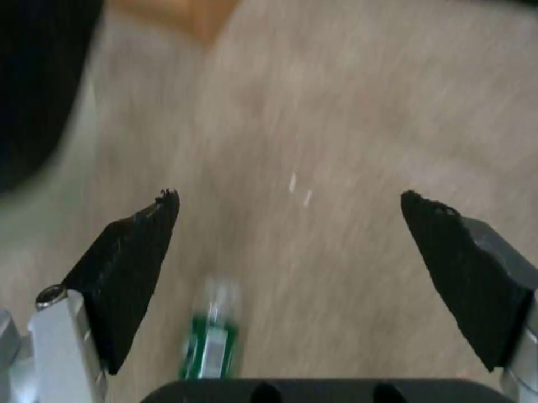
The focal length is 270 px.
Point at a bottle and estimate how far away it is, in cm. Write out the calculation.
Pixel: (212, 343)
Endpoints: (190, 326), (238, 332)
Apparent size = sqrt((238 - 190)^2 + (332 - 326)^2) = 48 px
Actual size: about 5.2 cm
Depth = focal length * actual size / apparent size = 270 * 5.2 / 48 = 29.2 cm
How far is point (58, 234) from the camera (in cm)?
41.0
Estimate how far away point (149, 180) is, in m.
0.444
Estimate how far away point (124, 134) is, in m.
0.484
